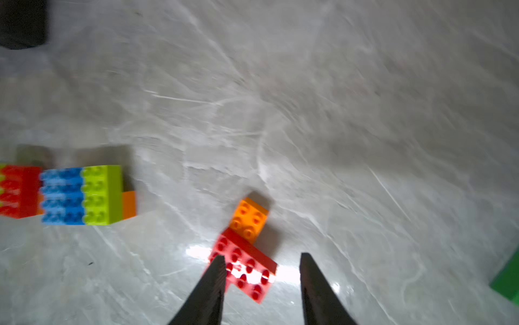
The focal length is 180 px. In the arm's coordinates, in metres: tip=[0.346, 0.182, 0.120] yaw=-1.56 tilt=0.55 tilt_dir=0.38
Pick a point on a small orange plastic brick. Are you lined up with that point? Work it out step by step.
Small orange plastic brick: pixel (251, 214)
Going straight down, the gripper lands at: (280, 215)
Error right in the image ~ -0.028 m
Error up in the image ~ 0.003 m
Image right, in the arm's axes = (cos(yaw), sin(yaw)) = (cos(-1.56), sin(-1.56)) = (0.011, -1.000)
Image up, in the arm's axes = (-sin(yaw), cos(yaw)) = (1.000, 0.011)
Move = error right * image right + error up * image up = -0.028 * (0.011, -1.000) + 0.003 * (1.000, 0.011) = (0.003, 0.028) m
Goal = tip + move = (0.346, 0.182) + (0.003, 0.028) = (0.349, 0.210) m
Distance to move = sqrt(0.003**2 + 0.028**2) = 0.028 m
Lined up (within 0.02 m)? 0.028 >= 0.02, so no
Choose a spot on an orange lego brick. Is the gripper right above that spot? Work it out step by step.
Orange lego brick: pixel (128, 195)
Going straight down, the gripper lands at: (280, 215)
Error right in the image ~ -0.192 m
Error up in the image ~ 0.014 m
Image right, in the arm's axes = (cos(yaw), sin(yaw)) = (cos(-1.56), sin(-1.56)) = (0.011, -1.000)
Image up, in the arm's axes = (-sin(yaw), cos(yaw)) = (1.000, 0.011)
Move = error right * image right + error up * image up = -0.192 * (0.011, -1.000) + 0.014 * (1.000, 0.011) = (0.012, 0.192) m
Goal = tip + move = (0.346, 0.182) + (0.012, 0.192) = (0.358, 0.374) m
Distance to move = sqrt(0.012**2 + 0.192**2) = 0.192 m
Lined up (within 0.02 m)? 0.192 >= 0.02, so no
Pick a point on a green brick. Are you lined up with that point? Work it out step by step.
Green brick: pixel (101, 188)
Going straight down, the gripper lands at: (280, 215)
Error right in the image ~ -0.197 m
Error up in the image ~ 0.025 m
Image right, in the arm's axes = (cos(yaw), sin(yaw)) = (cos(-1.56), sin(-1.56)) = (0.011, -1.000)
Image up, in the arm's axes = (-sin(yaw), cos(yaw)) = (1.000, 0.011)
Move = error right * image right + error up * image up = -0.197 * (0.011, -1.000) + 0.025 * (1.000, 0.011) = (0.023, 0.197) m
Goal = tip + move = (0.346, 0.182) + (0.023, 0.197) = (0.369, 0.379) m
Distance to move = sqrt(0.023**2 + 0.197**2) = 0.198 m
Lined up (within 0.02 m)? 0.198 >= 0.02, so no
